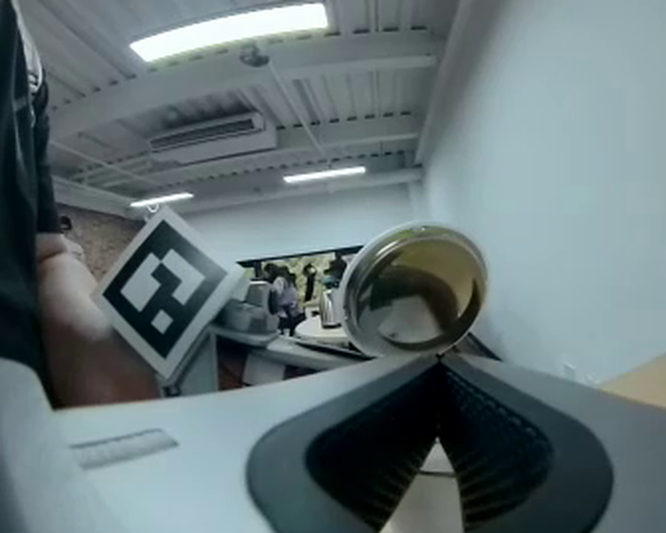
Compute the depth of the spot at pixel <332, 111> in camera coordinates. 3.52 m.
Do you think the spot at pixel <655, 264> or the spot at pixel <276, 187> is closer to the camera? The spot at pixel <655, 264>.
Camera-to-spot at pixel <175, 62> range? 2.30 m.
